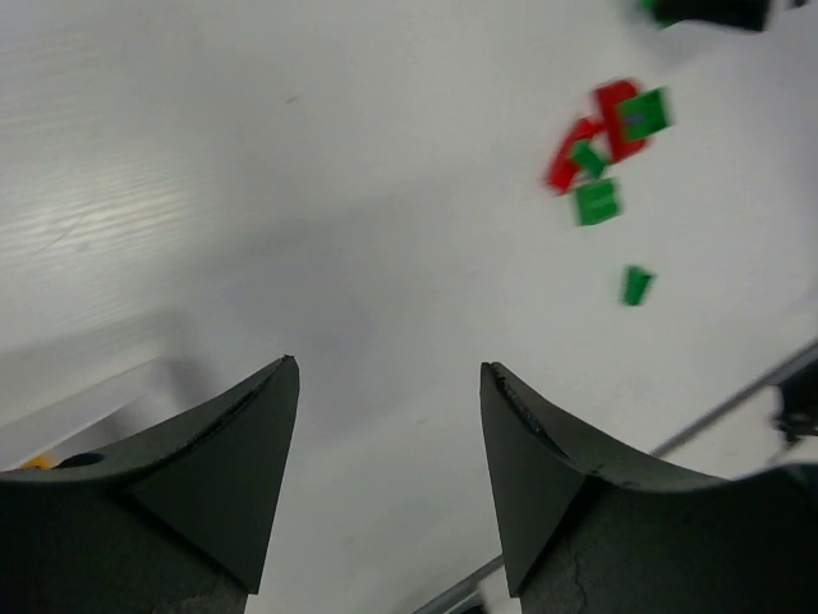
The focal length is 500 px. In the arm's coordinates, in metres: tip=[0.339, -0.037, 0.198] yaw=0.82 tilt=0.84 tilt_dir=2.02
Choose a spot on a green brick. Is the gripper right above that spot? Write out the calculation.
Green brick: at (594, 198)
Spot straight below the gripper: (289, 305)
Gap right in the picture ≈ 0.243 m
Gap up in the picture ≈ 0.079 m
Picture right, in the arm's axes = (cos(yaw), sin(yaw)) = (cos(0.82), sin(0.82)) = (0.682, 0.731)
Picture up, in the arm's axes = (-sin(yaw), cos(yaw)) = (-0.731, 0.682)
Move = gap right × picture right + gap up × picture up = 0.243 × (0.682, 0.731) + 0.079 × (-0.731, 0.682) = (0.108, 0.232) m
Target = tip + move = (0.339, -0.037) + (0.108, 0.232) = (0.447, 0.195) m
Length of the move = √(0.108² + 0.232²) = 0.256 m
Lined up (within 0.02 m)? 0.256 ≥ 0.02, so no
